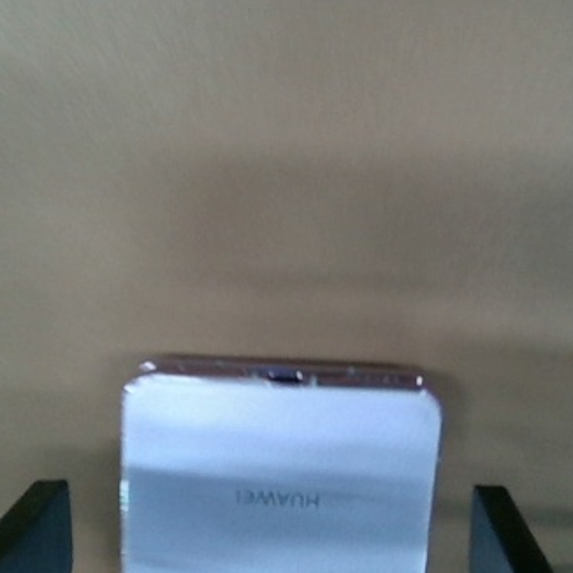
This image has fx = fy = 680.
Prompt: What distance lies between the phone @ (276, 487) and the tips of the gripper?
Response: About 4 millimeters.

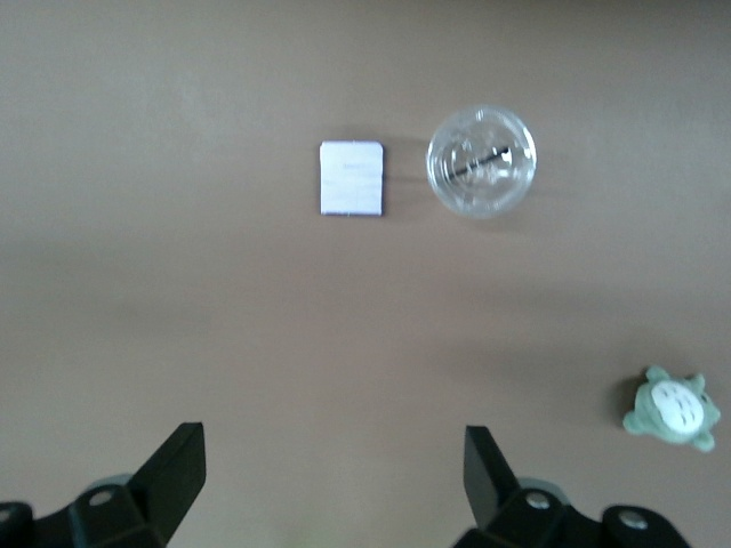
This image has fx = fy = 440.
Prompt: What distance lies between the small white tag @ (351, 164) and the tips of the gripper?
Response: About 420 millimeters.

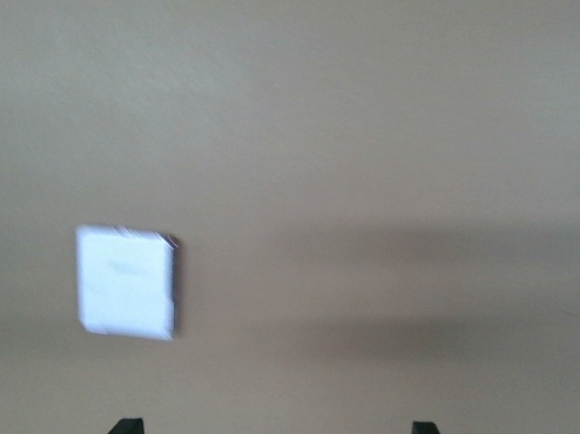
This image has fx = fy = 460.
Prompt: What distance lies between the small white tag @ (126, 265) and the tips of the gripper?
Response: About 259 millimeters.

